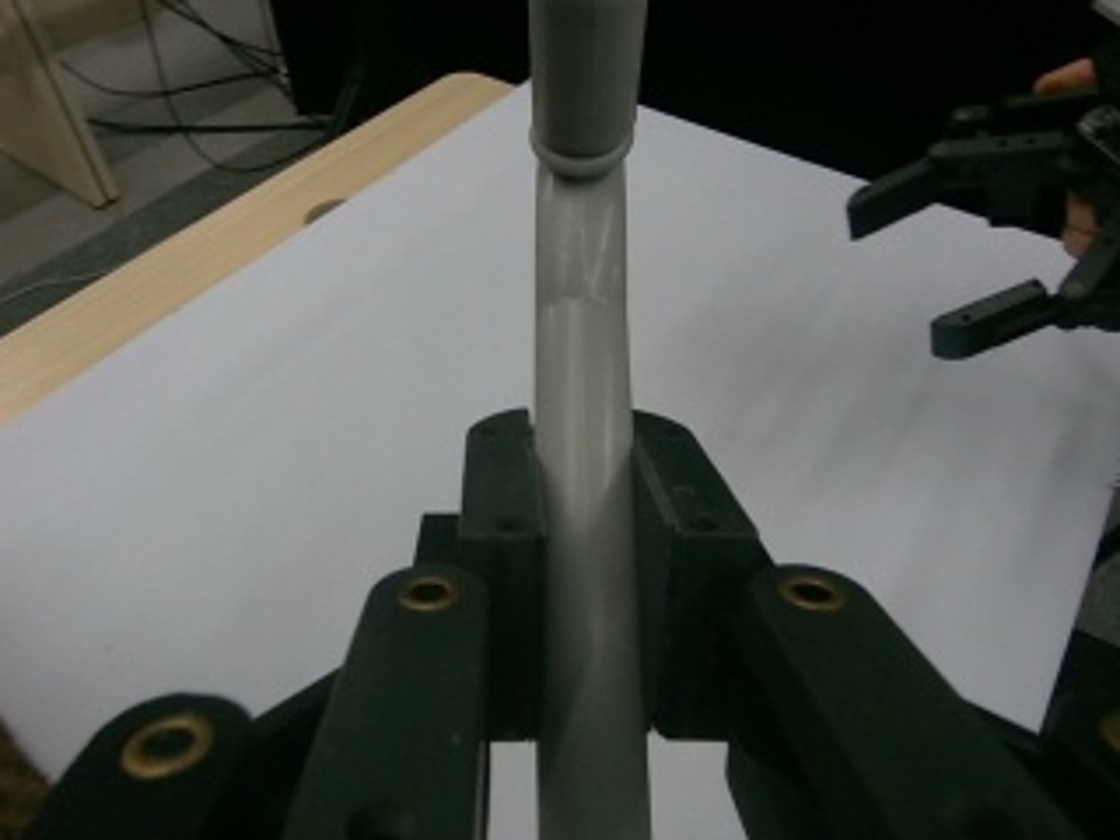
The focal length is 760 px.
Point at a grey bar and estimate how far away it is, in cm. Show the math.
Position in the image: (582, 404)
Edges: (532, 420), (630, 419)
Size in pixels = sqrt((630 - 532)^2 + (420 - 419)^2) = 98 px
True size: about 1.3 cm
Distance = focal length * true size / size in pixels = 760 * 1.3 / 98 = 10.1 cm
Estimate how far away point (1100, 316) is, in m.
0.276
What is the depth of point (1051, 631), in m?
0.335
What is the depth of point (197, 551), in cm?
36.6
